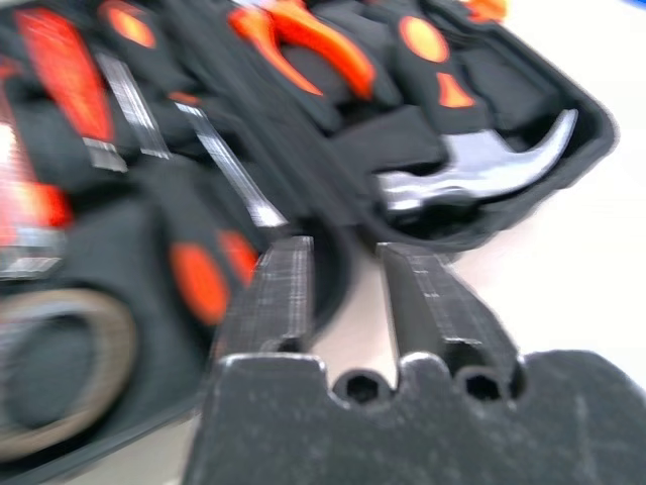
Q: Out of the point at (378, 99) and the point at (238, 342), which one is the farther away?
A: the point at (378, 99)
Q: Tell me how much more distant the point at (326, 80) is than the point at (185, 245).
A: 0.061 m
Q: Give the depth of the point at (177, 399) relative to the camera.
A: 0.113 m
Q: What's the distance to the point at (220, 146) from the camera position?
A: 0.177 m
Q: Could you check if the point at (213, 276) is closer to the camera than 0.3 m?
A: yes
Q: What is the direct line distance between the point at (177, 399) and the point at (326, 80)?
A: 0.160 m
